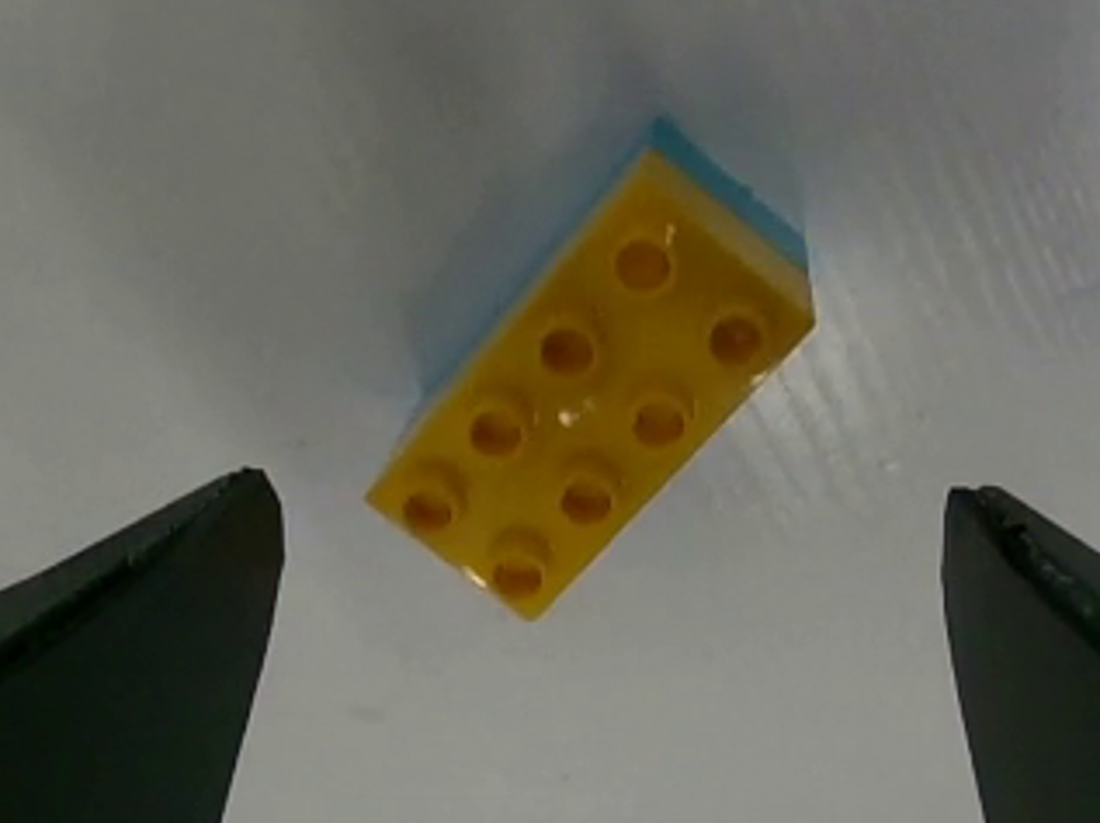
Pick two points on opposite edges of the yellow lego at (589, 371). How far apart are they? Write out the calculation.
Physical span ≈ 3.1 cm
Opposite edges: (512, 308), (689, 453)
Span in pixels = √((689 - 512)² + (453 - 308)²) = 229 px
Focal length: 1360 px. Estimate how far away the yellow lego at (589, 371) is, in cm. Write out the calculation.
Depth = focal length · physical span / span in pixels = 1360 · 3.1 / 229 = 18.4 cm
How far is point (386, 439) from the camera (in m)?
0.234
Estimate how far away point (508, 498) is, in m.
0.193
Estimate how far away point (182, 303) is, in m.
0.227
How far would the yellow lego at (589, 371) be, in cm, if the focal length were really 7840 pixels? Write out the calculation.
Depth = focal length · physical span / span in pixels = 7840 · 3.1 / 229 = 106.1 cm
